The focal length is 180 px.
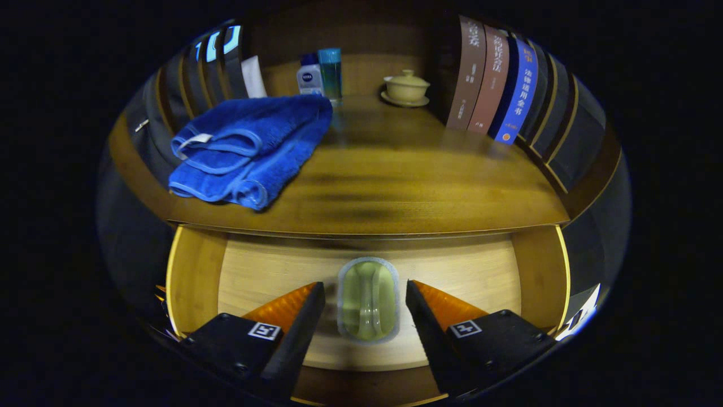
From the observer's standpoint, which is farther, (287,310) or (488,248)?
(488,248)

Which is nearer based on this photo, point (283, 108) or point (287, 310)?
point (287, 310)

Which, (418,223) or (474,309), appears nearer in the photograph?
(474,309)

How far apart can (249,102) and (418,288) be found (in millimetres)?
309

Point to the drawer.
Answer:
(195, 282)

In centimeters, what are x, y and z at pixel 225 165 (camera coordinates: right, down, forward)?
(-13.0, -4.8, 13.1)

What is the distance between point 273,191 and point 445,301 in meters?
0.160

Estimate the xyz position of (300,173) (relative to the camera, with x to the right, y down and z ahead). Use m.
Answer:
(-0.064, -0.043, 0.171)

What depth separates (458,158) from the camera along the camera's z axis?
0.603 ft

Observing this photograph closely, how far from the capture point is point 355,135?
210 mm

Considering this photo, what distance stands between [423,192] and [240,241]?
0.925 feet

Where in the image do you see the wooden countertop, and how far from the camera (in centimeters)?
(396,180), 16.3 centimeters

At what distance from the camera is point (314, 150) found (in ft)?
0.635

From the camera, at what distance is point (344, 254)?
23.7 cm

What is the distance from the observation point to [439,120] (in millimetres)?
241

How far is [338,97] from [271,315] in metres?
0.361

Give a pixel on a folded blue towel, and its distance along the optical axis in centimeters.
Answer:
[249, 150], 13.2 centimeters

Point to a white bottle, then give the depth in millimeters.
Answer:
(310, 76), 232 millimeters

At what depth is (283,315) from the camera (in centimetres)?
8.3

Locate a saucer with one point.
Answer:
[406,103]

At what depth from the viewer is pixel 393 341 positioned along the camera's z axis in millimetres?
165

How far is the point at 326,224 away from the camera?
5.40 inches
